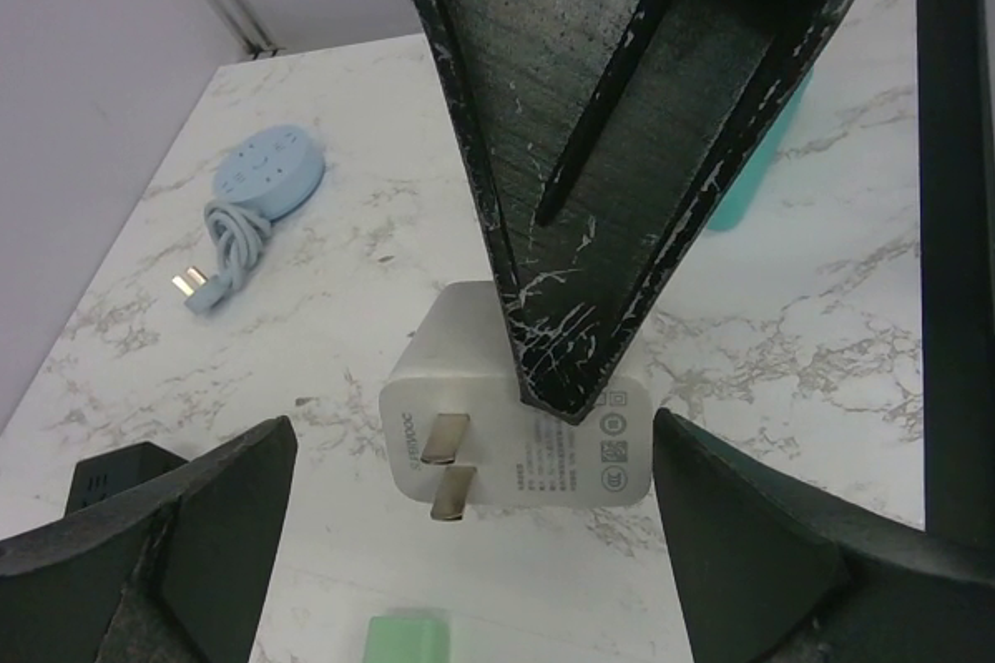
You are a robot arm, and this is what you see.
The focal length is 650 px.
Along the approach direction, how far must the gripper still advance to reach the small green adapter? (in cm) Tell me briefly.
The small green adapter is 1.5 cm ahead.

How far left/right must the TCP travel to sit in line with the small green adapter? (in cm) Tell me briefly.
I'd say 3.5 cm left.

Is 4 cm more than the distance from the fingertips to the plug at <465, 444>?
yep

